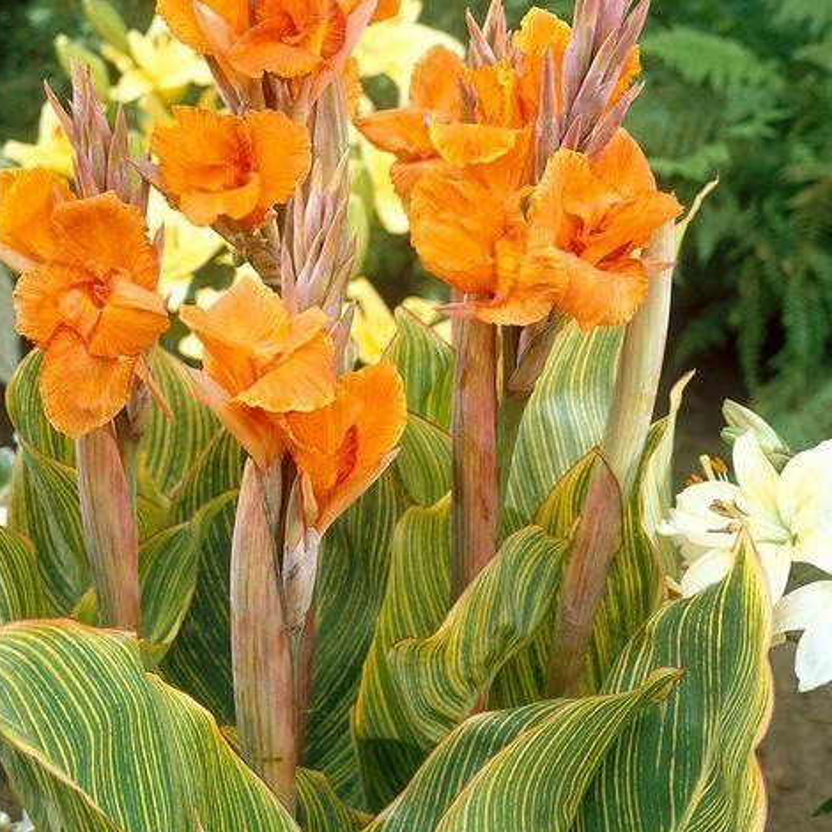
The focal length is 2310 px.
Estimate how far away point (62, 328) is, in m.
1.406
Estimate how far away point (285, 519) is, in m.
1.409
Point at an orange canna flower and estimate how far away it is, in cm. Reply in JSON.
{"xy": [91, 310], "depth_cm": 139.1}
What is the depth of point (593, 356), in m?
1.805
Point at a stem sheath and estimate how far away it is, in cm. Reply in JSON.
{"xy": [262, 648], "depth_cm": 144.1}
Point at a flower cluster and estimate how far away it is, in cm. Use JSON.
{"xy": [533, 160], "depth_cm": 144.1}
